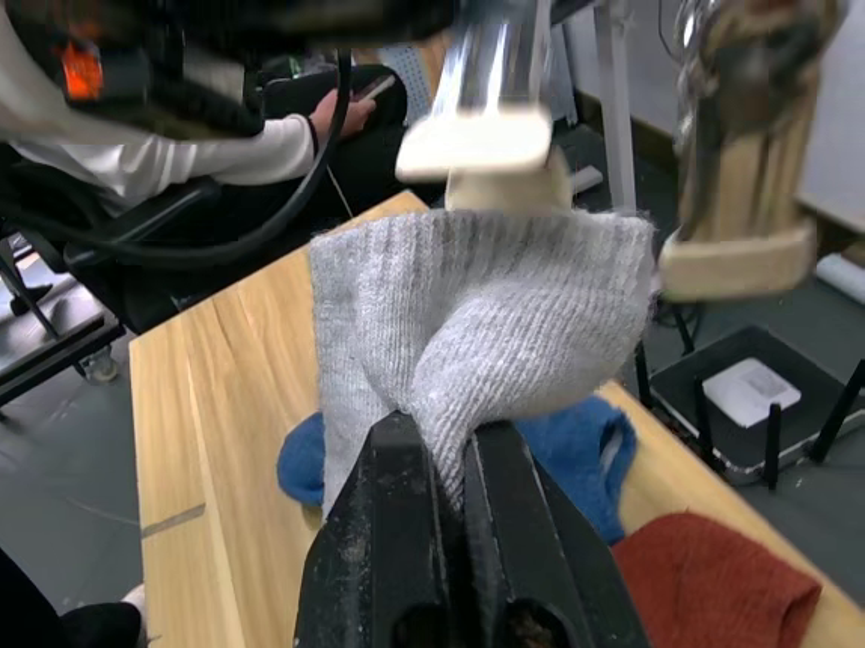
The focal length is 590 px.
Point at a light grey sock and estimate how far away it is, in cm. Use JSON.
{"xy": [461, 320], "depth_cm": 9.5}
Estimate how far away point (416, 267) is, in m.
0.100
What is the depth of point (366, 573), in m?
0.061
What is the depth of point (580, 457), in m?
0.290
